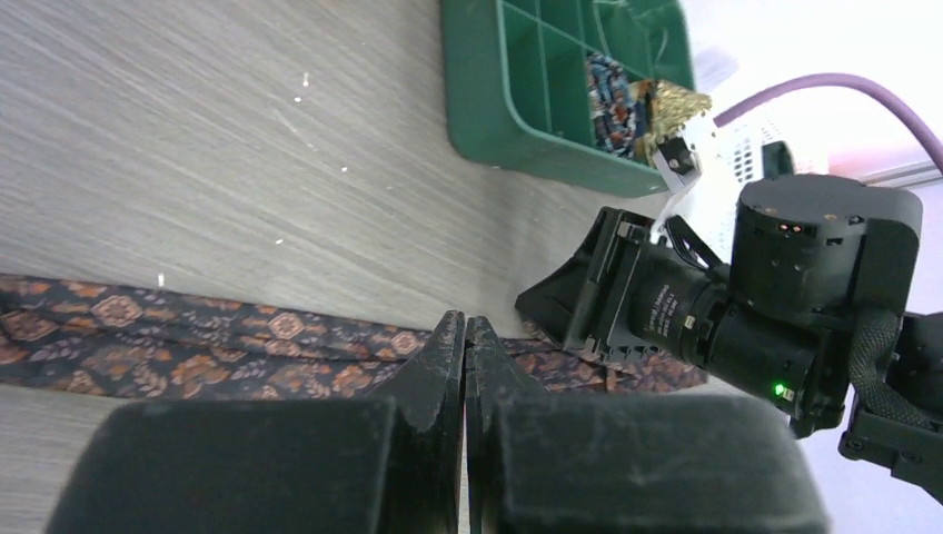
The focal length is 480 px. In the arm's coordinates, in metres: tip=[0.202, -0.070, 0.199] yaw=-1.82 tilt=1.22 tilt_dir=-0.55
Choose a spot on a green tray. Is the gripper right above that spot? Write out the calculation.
Green tray: at (518, 43)
Spot straight below the gripper: (270, 357)
Offset right in the image ≈ 0.162 m
Offset up in the image ≈ 0.268 m
Image right, in the arm's axes = (cos(yaw), sin(yaw)) = (cos(-1.82), sin(-1.82)) = (-0.247, -0.969)
Image up, in the arm's axes = (-sin(yaw), cos(yaw)) = (0.969, -0.247)
Move = offset right × image right + offset up × image up = 0.162 × (-0.247, -0.969) + 0.268 × (0.969, -0.247) = (0.220, -0.223) m
Goal = tip + move = (0.202, -0.070) + (0.220, -0.223) = (0.422, -0.293) m
Distance to move = √(0.220² + (-0.223)²) = 0.313 m
Lined up (within 0.02 m)? 0.313 ≥ 0.02, so no
